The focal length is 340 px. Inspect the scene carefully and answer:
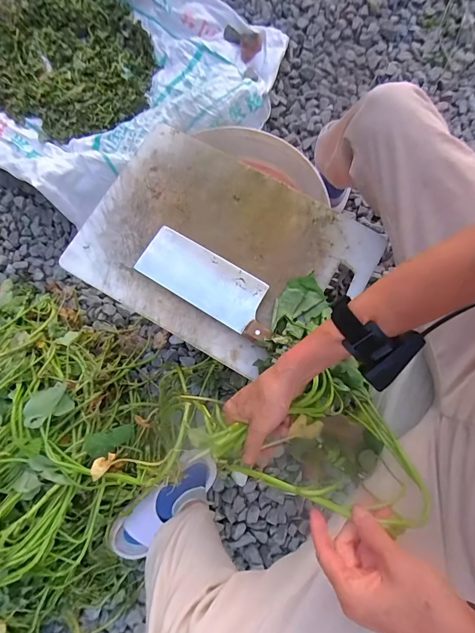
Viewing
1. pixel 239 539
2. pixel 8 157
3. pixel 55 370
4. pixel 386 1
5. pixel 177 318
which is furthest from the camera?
pixel 386 1

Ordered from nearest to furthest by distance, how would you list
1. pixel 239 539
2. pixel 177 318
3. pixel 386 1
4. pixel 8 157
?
pixel 177 318 → pixel 239 539 → pixel 8 157 → pixel 386 1

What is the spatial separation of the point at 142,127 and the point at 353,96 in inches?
22.36

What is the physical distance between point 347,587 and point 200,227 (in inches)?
17.10

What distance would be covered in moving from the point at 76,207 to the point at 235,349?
557mm

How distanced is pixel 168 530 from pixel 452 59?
129.5 cm

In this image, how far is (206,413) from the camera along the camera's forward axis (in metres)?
0.464

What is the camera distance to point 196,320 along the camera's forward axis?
476 millimetres

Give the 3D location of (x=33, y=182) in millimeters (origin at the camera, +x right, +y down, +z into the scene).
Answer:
(-427, -281, 723)

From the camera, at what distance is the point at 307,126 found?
91.1 centimetres

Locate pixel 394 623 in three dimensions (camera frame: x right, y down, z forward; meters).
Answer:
(0.107, 0.209, 0.234)

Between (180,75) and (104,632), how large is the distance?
130.7 cm

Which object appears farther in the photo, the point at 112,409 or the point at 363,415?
the point at 112,409

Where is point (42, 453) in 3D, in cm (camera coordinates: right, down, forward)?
(-30.6, 21.4, 53.9)

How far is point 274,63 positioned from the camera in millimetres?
915

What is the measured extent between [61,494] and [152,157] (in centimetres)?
55.0

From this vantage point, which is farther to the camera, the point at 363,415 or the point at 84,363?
the point at 84,363

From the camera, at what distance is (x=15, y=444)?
0.542m

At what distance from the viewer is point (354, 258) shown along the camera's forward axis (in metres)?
0.496

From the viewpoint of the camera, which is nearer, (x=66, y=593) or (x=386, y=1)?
(x=66, y=593)

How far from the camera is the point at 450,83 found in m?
0.921

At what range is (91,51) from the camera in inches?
37.03

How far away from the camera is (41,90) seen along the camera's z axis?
2.985ft
